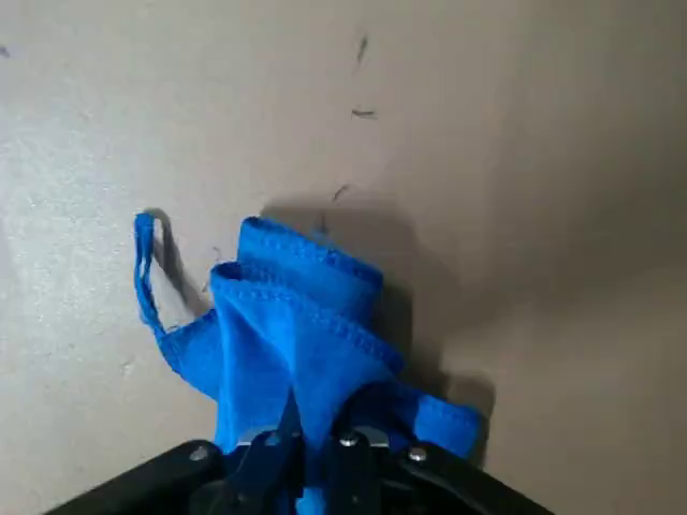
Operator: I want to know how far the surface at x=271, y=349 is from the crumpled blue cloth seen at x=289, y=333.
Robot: Approximately 1.6 cm.
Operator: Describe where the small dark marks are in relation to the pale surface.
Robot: The small dark marks are on the pale surface.
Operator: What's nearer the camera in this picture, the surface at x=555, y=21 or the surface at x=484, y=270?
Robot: The surface at x=555, y=21.
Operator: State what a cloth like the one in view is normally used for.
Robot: Wiping or drying things
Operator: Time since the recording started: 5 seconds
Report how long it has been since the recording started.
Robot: It has been 5 seconds since the recording started.
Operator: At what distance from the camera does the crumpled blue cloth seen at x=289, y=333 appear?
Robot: Approximately 13.2 cm.
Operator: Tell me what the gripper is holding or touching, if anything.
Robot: The gripper is holding a blue cloth.
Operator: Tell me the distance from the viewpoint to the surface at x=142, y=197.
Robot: Approximately 15.4 cm.
